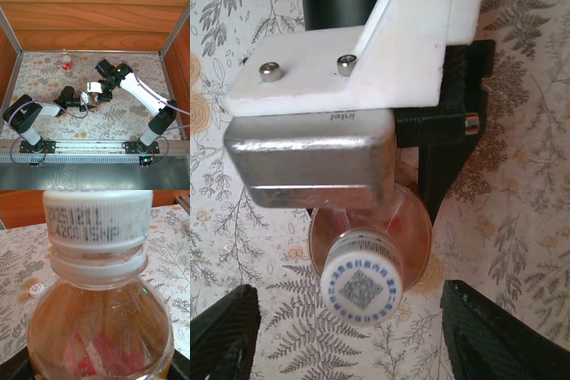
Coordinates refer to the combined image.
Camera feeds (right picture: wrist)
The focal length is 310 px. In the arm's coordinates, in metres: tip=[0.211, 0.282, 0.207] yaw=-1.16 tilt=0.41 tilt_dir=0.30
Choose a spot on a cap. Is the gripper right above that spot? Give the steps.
Cap: pixel (363, 287)
Spot straight below the gripper: (349, 287)
Error right in the picture ≈ 0.004 m
Error up in the picture ≈ 0.000 m
Picture right, in the arm's axes = (cos(yaw), sin(yaw)) = (cos(-1.16), sin(-1.16)) = (0.399, -0.917)
Picture up, in the arm's axes = (-sin(yaw), cos(yaw)) = (0.917, 0.399)
Move = error right × picture right + error up × picture up = 0.004 × (0.399, -0.917) + 0.000 × (0.917, 0.399) = (0.002, -0.004) m
Target = tip + move = (0.211, 0.282) + (0.002, -0.004) = (0.213, 0.278) m
Distance to move = √(0.002² + (-0.004)²) = 0.004 m
Lined up (within 0.02 m)? 0.004 < 0.02, so yes
